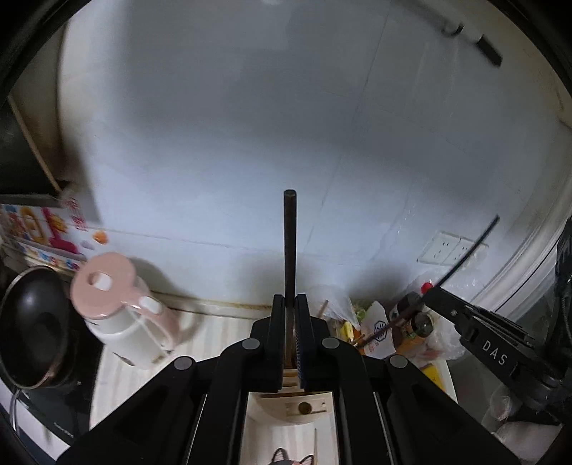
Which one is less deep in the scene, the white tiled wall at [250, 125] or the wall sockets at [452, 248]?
The white tiled wall
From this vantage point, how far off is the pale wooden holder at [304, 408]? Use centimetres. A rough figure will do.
22 cm
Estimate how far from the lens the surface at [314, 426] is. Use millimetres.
339 mm
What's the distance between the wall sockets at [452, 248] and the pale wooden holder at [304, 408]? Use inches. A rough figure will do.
18 in
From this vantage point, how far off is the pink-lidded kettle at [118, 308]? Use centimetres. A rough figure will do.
23 cm
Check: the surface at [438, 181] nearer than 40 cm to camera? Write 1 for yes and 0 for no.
1
